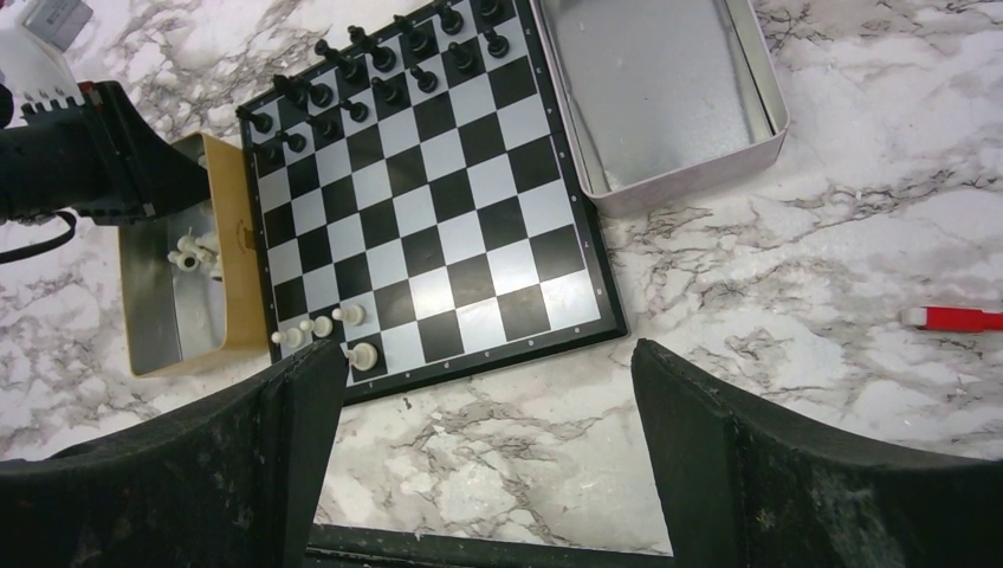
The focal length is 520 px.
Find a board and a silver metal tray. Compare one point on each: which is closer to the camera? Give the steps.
Board: at (426, 221), depth ≈ 37.1 cm
Silver metal tray: at (673, 109), depth ≈ 33.0 cm
Compare the depths: 33.0 < 37.1
Closer to the camera: silver metal tray
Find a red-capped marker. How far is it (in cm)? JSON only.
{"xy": [934, 318], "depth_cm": 26.0}
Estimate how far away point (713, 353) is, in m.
0.308
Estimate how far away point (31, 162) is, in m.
0.324
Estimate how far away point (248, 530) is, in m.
0.094
